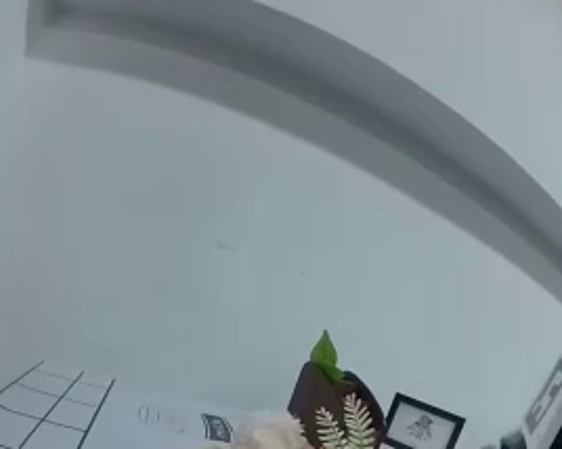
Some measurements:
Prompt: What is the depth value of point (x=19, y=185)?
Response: about 56.1 centimetres

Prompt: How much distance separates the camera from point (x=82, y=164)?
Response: about 59.9 centimetres

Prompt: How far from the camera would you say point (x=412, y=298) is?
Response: about 73.1 centimetres

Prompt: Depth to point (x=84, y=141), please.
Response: about 60.8 centimetres

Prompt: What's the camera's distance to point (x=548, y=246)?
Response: about 90.6 centimetres

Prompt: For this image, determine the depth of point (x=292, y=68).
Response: about 72.8 centimetres

